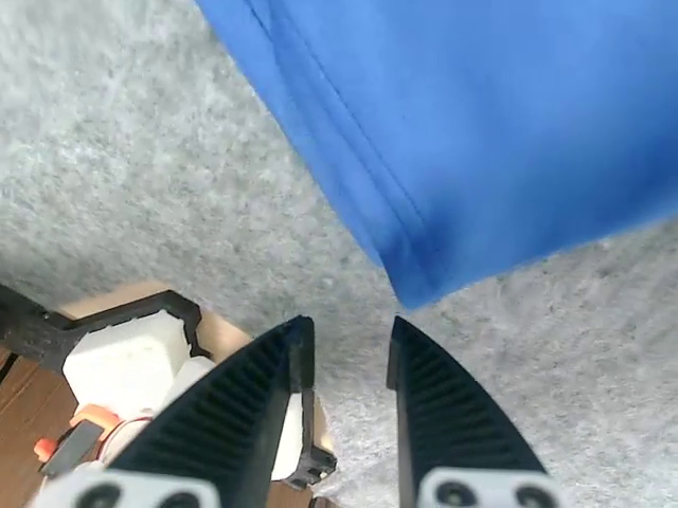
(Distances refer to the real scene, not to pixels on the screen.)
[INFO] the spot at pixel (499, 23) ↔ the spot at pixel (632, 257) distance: 78 mm
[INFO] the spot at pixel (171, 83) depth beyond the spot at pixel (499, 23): 23 mm
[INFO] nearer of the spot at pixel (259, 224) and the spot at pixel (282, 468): The spot at pixel (259, 224)
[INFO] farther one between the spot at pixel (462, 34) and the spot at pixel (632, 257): The spot at pixel (632, 257)
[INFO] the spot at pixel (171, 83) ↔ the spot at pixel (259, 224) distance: 49 mm
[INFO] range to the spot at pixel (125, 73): 132 mm
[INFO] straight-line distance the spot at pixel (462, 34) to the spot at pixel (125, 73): 90 mm
